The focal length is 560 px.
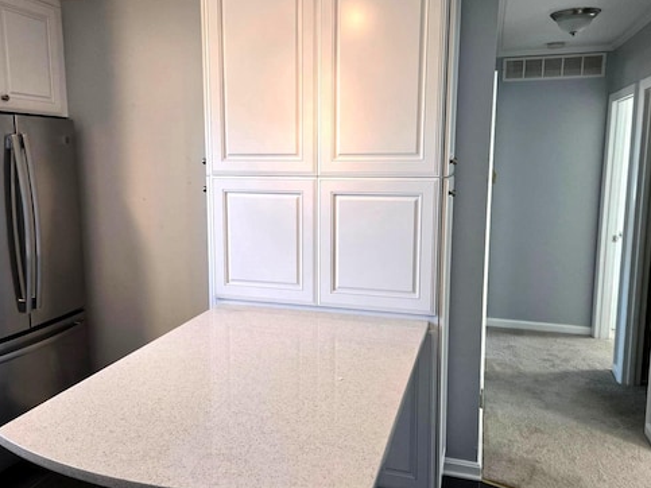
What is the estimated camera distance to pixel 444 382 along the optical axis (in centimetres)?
243

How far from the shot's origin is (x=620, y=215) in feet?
15.0

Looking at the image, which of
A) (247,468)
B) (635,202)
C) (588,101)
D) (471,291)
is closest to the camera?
(247,468)

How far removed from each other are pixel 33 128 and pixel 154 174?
62cm

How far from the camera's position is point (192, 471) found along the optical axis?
1.18 m

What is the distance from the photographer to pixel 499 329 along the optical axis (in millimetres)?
5011

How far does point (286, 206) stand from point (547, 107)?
3.20 meters

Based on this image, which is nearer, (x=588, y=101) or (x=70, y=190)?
(x=70, y=190)

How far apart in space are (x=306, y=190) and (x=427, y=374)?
35.4 inches

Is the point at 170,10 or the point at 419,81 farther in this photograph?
the point at 170,10

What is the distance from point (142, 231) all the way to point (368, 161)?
1.43 metres

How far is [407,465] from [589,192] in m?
3.21

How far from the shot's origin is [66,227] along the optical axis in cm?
287

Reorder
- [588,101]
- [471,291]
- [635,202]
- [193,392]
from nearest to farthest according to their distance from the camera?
[193,392] < [471,291] < [635,202] < [588,101]

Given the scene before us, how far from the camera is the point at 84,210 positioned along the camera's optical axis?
304 centimetres

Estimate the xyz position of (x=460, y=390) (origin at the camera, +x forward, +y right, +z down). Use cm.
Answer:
(267, 63, 69)

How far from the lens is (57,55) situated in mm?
2862

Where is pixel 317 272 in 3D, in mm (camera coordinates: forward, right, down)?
(2341, -36, 121)

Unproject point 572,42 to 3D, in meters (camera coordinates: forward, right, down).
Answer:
(4.26, 1.86, -1.53)

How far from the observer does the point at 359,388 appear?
162 centimetres

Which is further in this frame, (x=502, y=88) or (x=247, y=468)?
(x=502, y=88)

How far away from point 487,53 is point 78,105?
6.92 ft

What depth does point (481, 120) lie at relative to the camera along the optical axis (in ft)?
8.02
